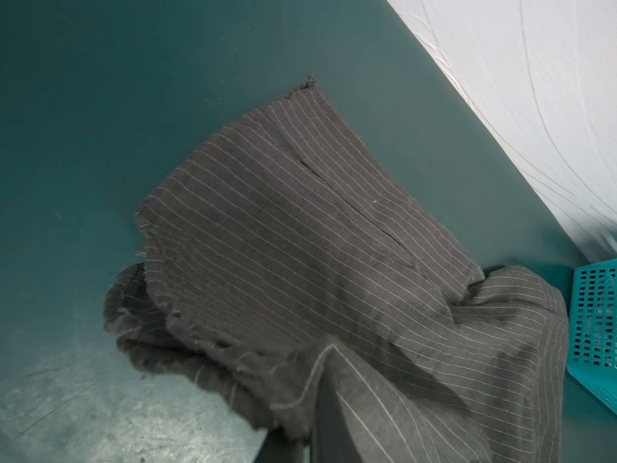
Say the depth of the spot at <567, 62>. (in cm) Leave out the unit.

34.6

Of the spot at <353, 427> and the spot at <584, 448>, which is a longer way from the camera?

spot at <584, 448>

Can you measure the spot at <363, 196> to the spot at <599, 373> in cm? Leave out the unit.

48.1

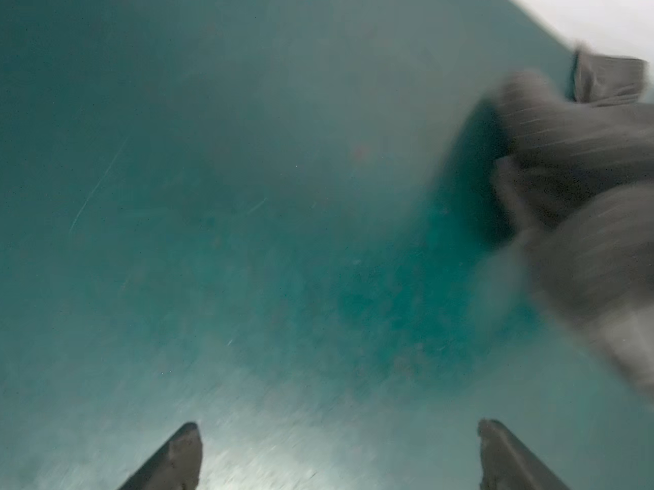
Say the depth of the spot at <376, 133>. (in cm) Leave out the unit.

33.1

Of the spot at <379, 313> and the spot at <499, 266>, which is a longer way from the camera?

spot at <499, 266>

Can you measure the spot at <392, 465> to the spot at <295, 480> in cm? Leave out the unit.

8.5

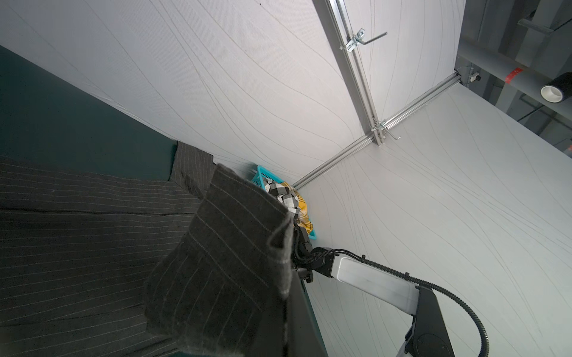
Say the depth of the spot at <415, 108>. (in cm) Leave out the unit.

83.3

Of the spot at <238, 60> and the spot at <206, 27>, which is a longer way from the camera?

spot at <238, 60>

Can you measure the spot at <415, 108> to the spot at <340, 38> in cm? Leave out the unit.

50.2

